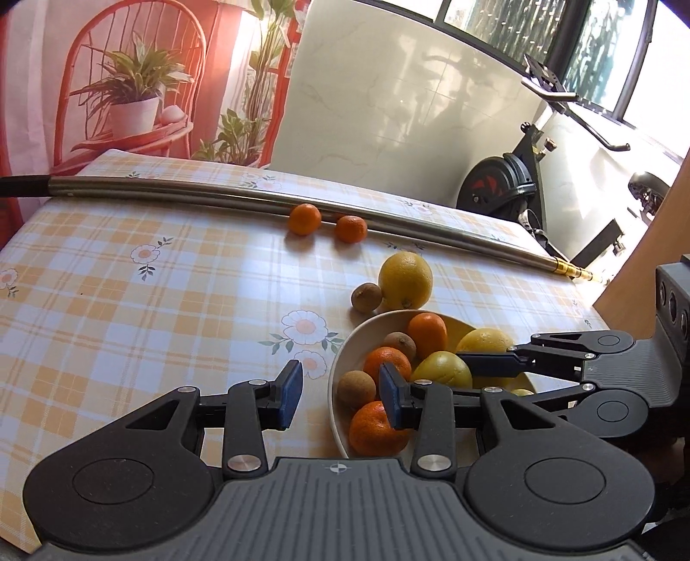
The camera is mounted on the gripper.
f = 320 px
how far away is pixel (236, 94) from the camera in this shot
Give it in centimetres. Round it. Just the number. 82
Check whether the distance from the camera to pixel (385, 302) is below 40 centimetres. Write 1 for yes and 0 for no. 1
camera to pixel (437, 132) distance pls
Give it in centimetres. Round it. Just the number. 139
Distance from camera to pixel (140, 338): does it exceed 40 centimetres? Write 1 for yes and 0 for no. 0
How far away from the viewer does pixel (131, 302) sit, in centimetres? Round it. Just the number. 23
